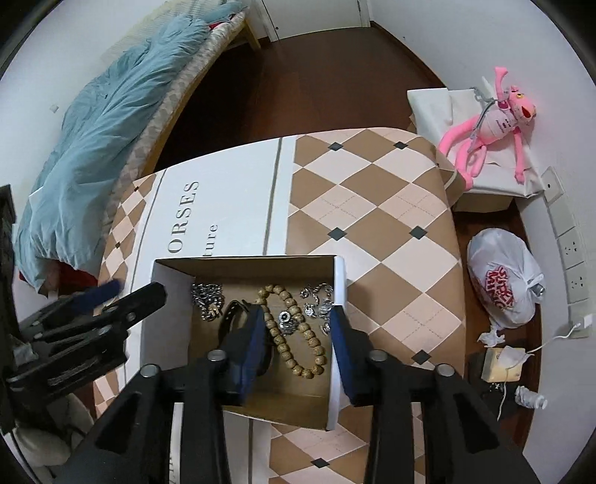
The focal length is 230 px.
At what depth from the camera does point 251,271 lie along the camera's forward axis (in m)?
0.205

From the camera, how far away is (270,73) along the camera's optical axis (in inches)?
45.91

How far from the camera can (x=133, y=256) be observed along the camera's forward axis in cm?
30.7

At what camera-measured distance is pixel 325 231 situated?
23.4 cm

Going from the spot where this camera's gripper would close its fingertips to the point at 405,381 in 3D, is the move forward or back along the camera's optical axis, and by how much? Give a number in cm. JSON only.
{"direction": "back", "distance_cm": 6.9}

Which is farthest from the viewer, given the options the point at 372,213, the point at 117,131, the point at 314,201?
the point at 117,131

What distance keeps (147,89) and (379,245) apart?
2.434ft

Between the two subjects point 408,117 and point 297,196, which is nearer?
point 297,196

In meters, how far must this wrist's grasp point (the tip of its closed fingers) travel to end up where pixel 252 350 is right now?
0.046

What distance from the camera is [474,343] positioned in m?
0.478

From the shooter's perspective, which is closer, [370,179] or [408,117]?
[370,179]

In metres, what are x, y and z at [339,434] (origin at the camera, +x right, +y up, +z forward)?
(0.041, -0.172, 0.166)

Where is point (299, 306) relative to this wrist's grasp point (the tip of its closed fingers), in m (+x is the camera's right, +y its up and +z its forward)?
(0.002, -0.014, 0.085)

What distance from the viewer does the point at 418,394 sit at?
0.062 m

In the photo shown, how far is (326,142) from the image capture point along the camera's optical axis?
0.894ft

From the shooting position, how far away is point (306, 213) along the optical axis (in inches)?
9.72

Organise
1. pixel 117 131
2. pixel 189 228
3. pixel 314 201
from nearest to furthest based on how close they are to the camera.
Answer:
pixel 314 201
pixel 189 228
pixel 117 131

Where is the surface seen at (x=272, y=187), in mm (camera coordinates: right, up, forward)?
(-29, 79, 270)

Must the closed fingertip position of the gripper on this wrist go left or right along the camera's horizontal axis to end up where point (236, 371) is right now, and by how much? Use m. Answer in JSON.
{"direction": "left", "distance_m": 0.023}

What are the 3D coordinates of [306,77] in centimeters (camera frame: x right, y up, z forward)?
(5.9, 102.2, 105.0)

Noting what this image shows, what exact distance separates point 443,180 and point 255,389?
1.211ft

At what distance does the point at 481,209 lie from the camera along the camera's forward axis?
50.4 centimetres

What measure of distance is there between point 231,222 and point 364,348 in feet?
0.745

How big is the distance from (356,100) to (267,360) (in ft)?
3.699

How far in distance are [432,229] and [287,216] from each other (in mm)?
157

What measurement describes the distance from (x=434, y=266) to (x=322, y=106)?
3.348 ft

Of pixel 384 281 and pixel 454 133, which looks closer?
pixel 384 281
